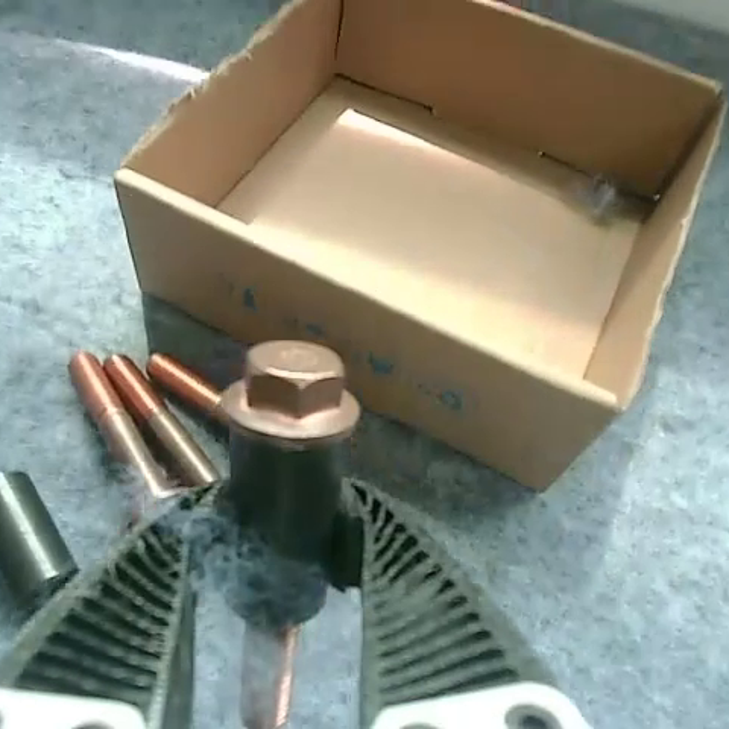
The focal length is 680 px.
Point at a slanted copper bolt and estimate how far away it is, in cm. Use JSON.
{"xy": [135, 388], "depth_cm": 21.3}
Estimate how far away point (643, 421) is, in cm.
23.1
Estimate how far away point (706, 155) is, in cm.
22.8
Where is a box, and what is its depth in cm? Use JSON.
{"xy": [365, 189], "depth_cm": 27.6}
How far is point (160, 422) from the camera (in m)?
0.206
